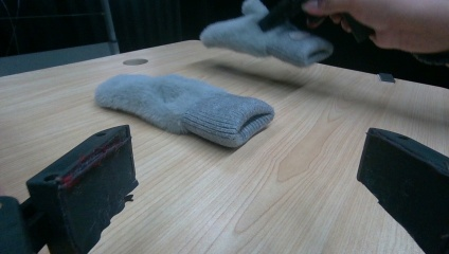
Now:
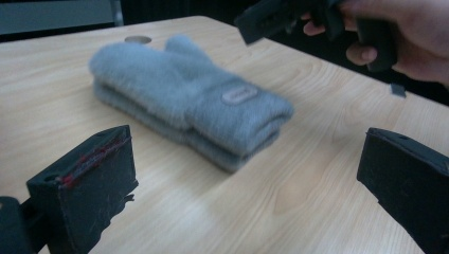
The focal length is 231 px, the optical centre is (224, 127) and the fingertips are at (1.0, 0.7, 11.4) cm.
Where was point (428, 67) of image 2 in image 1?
[401, 37]
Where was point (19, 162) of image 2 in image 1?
[26, 161]
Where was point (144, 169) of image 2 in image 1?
[146, 157]
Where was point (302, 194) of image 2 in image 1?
[303, 163]
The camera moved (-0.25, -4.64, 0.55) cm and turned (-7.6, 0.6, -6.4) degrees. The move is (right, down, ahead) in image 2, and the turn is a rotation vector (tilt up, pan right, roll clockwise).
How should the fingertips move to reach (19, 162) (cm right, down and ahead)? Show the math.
In image 1: (26, 161)
Lens distortion: small
Corrected for the turn = (26, 161) rotated by (7.6, -0.6, 6.4) degrees = (22, 108)
Shift in y = 108 - 162 = -54 px
Pixels from centre = 108 - 127 = -19 px
Depth = (focal length * move down - pixels from centre * move ahead) / shift = (231 * (-4.64) - (-19) * 0.55) / (-54) = (-1071.84 - (-10.45)) / (-54) = -1061.39 / (-54) = 19.7 cm
Right of the camera ~ -17.7 cm
Down from the camera ~ 3.0 cm
Offset = (right, down, depth) - fingertips = (-17.7, 3.0, 19.7) - (1.0, 0.7, 11.4) = (-18.7, 2.3, 8.3) cm
Would the fingertips close on that exact spot? no
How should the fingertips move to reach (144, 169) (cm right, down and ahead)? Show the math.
In image 1: (146, 157)
Lens distortion: small
Corrected for the turn = (146, 157) rotated by (7.6, -0.6, 6.4) degrees = (143, 117)
Shift in y = 117 - 169 = -52 px
Pixels from centre = 117 - 127 = -10 px
Depth = (focal length * move down - pixels from centre * move ahead) / shift = (231 * (-4.64) - (-10) * 0.55) / (-52) = (-1071.84 - (-5.5)) / (-52) = -1066.34 / (-52) = 20.5 cm
Right of the camera = (x - centre x) * depth / focal length = (144 - 224) * 20.5 / 231 = -7.1 cm
Down from the camera = (y - centre y) * depth / focal length = (169 - 127) * 20.5 / 231 = 3.7 cm
Offset = (right, down, depth) - fingertips = (-7.1, 3.7, 20.5) - (1.0, 0.7, 11.4) = (-8.1, 3.0, 9.1) cm
Would the fingertips close on that exact spot? no
